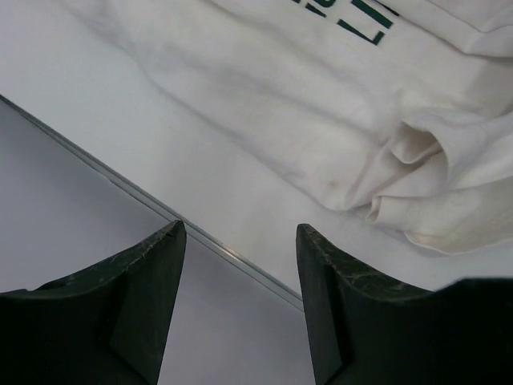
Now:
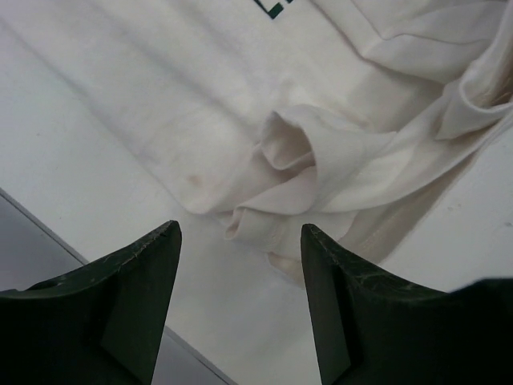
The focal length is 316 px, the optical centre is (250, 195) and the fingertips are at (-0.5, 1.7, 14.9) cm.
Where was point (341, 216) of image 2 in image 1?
[470, 190]
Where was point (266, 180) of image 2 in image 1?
[395, 173]
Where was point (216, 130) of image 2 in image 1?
[344, 142]
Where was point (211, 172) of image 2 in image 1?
[345, 176]
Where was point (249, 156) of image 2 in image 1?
[378, 157]
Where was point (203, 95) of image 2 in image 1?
[330, 118]
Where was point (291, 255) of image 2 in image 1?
[427, 231]
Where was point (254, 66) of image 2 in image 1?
[369, 86]
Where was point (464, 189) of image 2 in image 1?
out of view
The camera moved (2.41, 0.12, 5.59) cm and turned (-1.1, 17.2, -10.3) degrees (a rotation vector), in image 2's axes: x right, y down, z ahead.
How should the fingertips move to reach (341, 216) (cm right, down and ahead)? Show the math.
Match in image 1: (470, 190)
Lens distortion: small
Without the rotation = (470, 190) rotated by (1.1, -17.2, 10.3) degrees = (349, 211)
Shift in x = 349 − 341 = 8 px, too small to triangulate
Depth by eye ≈ 16.2 cm
Right of the camera = (x − centre x) × depth ÷ focal length = (341 − 250) × 16.2 ÷ 316 = 4.7 cm
Down from the camera = (y − centre y) × depth ÷ focal length = (216 − 195) × 16.2 ÷ 316 = 1.1 cm
Offset = (right, down, depth) − fingertips = (4.7, 1.1, 16.2) − (-0.5, 1.7, 14.9) = (5.2, -0.6, 1.3) cm
Would the fingertips close on that exact spot? no
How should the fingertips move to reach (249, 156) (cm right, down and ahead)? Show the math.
Match in image 1: (378, 157)
Lens distortion: small
Without the rotation = (378, 157) rotated by (1.1, -17.2, 10.3) degrees = (282, 167)
Shift in x = 282 − 249 = 33 px
Pixels from centre = 282 − 250 = 32 px
Depth = (focal length × move right − pixels from centre × move ahead) ÷ shift = (316 × 2.41 − 32 × 5.59) ÷ 33 = (761.56 − 178.88) ÷ 33 = 582.68 ÷ 33 = 17.7 cm
Right of the camera = (x − centre x) × depth ÷ focal length = (249 − 250) × 17.7 ÷ 316 = -0.1 cm
Down from the camera = (y − centre y) × depth ÷ focal length = (156 − 195) × 17.7 ÷ 316 = -2.2 cm
Offset = (right, down, depth) − fingertips = (-0.1, -2.2, 17.7) − (-0.5, 1.7, 14.9) = (0.4, -3.9, 2.8) cm
Would the fingertips close on that exact spot? no
